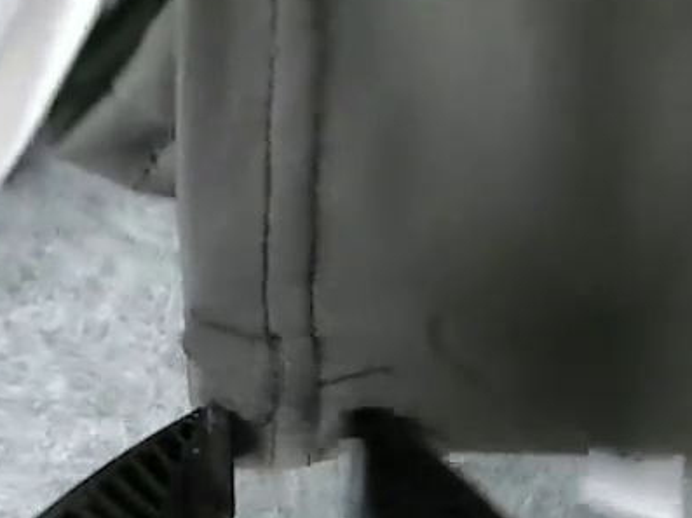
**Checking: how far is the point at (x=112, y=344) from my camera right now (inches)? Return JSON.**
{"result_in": 5}

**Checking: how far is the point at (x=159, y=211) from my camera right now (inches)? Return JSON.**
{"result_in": 5}

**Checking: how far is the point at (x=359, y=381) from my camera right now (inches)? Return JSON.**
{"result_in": 5}

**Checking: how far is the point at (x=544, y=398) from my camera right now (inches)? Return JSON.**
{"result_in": 5}

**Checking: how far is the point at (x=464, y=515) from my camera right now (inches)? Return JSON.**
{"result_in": 4}

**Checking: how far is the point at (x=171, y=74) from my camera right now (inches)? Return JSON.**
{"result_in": 4}

